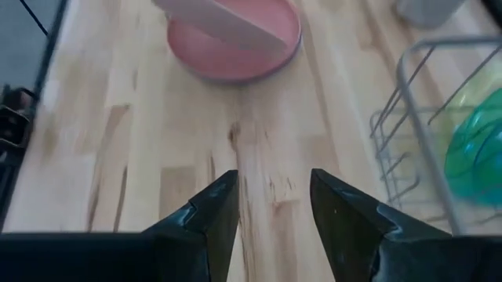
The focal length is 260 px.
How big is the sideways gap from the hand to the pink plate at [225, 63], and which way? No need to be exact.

Left 2 inches

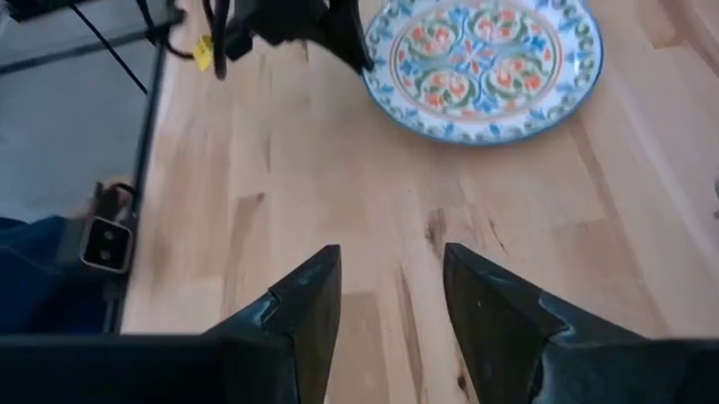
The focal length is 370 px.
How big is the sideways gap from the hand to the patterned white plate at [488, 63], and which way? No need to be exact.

Right 4 inches

